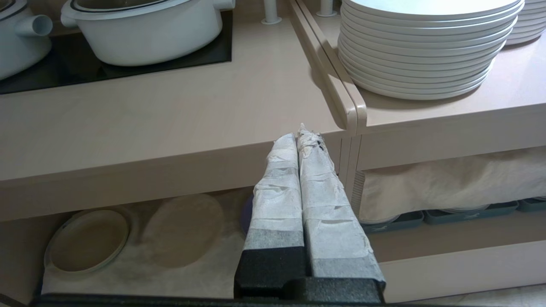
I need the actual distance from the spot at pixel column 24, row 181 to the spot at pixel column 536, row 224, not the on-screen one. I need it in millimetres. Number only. 1145
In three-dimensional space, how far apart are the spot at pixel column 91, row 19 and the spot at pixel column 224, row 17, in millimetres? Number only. 339
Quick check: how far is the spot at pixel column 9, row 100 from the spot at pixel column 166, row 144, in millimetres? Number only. 416
